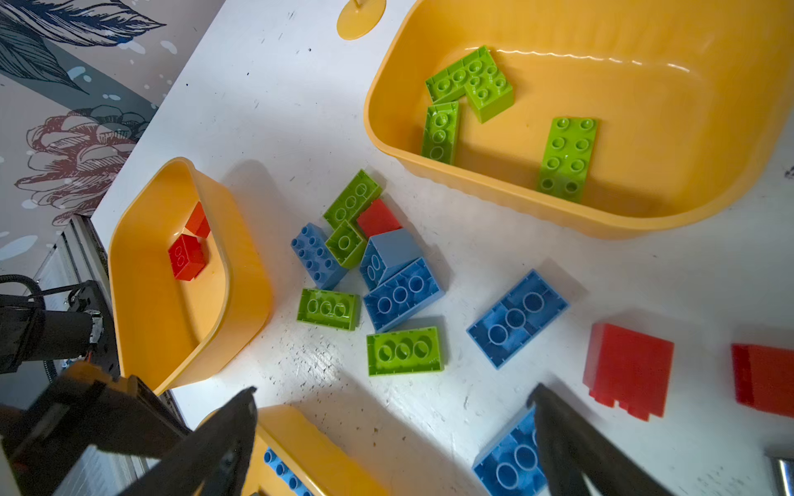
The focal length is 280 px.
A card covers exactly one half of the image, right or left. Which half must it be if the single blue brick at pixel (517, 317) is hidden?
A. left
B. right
B. right
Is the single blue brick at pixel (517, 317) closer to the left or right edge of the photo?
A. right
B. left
A. right
